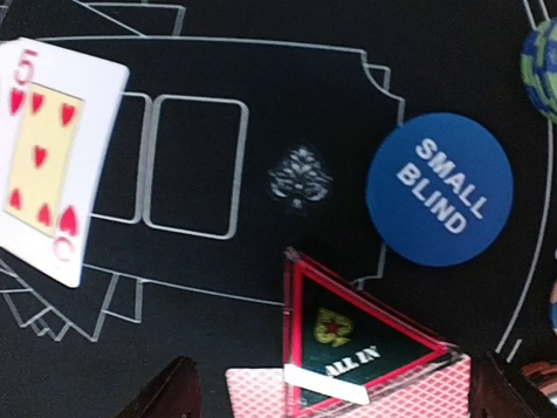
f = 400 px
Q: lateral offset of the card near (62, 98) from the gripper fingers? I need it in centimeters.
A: 10.4 centimeters to the left
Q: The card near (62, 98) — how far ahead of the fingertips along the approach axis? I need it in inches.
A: 2.7 inches
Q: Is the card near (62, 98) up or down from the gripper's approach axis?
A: up
